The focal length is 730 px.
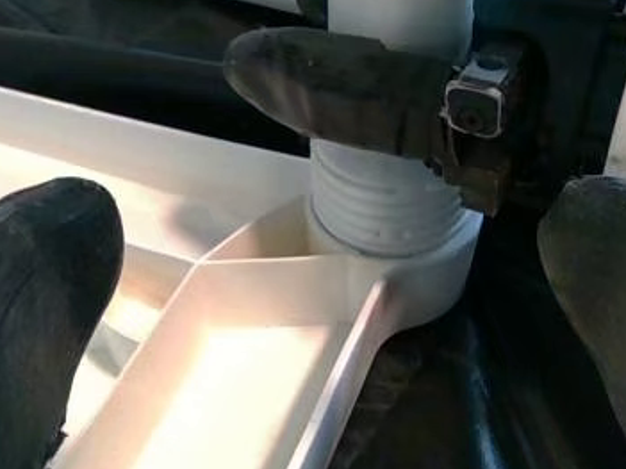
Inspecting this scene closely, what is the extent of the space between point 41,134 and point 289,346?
12.4cm

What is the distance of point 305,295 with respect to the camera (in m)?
0.208

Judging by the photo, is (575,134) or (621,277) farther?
(575,134)

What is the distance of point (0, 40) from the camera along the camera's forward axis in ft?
0.985

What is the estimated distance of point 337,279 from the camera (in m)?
0.208

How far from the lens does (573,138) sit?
153 millimetres

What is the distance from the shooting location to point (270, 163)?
224mm

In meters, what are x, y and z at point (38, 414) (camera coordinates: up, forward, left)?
(-0.019, 0.075, 0.028)

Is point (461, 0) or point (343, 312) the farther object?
point (343, 312)

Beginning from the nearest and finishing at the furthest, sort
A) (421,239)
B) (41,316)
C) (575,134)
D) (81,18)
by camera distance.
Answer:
(41,316)
(575,134)
(421,239)
(81,18)

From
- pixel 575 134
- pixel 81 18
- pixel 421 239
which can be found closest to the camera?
pixel 575 134

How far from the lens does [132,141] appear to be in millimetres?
242

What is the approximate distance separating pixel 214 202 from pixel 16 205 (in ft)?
0.527

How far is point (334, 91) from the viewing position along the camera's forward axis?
6.46 inches

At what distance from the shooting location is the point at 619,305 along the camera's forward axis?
0.088 meters

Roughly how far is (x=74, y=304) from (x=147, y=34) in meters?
0.284

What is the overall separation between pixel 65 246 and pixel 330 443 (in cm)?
12.3

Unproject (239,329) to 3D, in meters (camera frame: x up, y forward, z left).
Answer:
(-0.027, 0.210, 0.021)

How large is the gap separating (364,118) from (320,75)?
0.014m

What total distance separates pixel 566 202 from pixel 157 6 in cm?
30.6

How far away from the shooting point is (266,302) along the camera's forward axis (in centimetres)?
20.9

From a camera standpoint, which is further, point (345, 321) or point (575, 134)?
point (345, 321)

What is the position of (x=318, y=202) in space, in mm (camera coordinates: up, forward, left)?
(10, 209, -2)
